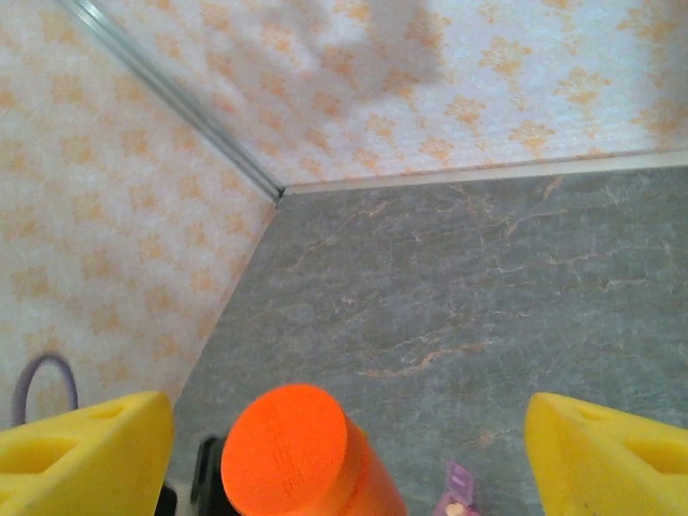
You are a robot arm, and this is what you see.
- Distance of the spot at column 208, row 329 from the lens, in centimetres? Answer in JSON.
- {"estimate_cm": 86.7}
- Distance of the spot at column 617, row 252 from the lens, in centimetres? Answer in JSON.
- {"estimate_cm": 45.2}
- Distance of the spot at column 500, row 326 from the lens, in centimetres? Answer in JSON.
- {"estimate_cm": 48.3}
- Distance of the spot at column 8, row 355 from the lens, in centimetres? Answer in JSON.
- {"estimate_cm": 62.2}
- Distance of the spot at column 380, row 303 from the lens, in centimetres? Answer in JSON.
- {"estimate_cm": 60.0}
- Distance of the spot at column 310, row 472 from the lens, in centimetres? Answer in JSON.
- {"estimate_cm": 14.4}
